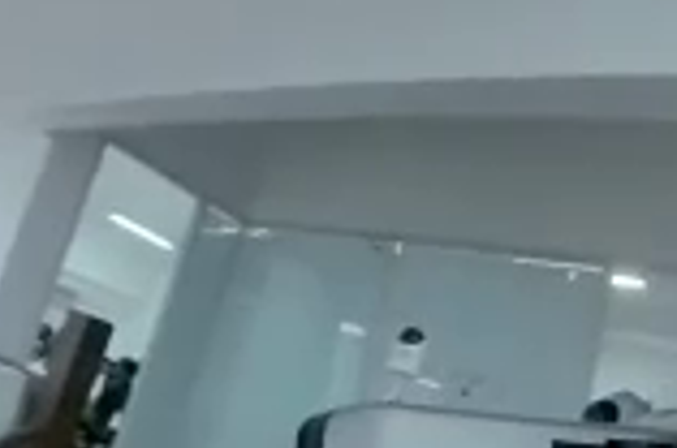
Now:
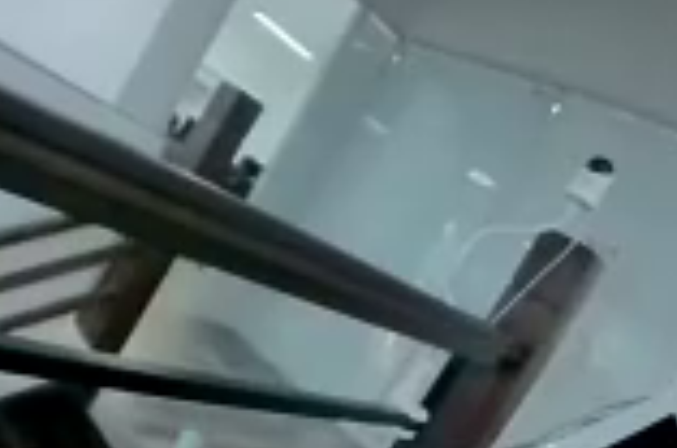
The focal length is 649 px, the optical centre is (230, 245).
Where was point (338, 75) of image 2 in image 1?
[192, 265]
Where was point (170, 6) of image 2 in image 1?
[18, 235]
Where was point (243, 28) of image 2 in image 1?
[97, 231]
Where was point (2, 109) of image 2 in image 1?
out of view
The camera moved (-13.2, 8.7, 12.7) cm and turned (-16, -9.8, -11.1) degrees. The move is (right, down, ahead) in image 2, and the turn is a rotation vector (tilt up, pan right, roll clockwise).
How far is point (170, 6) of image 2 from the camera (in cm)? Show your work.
In image 1: (18, 235)
Lens distortion: too large to triangulate
Depth by eye ≈ 314.4 cm
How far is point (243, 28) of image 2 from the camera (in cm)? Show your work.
In image 1: (97, 231)
Lens distortion: too large to triangulate
Depth by eye ≈ 392.0 cm
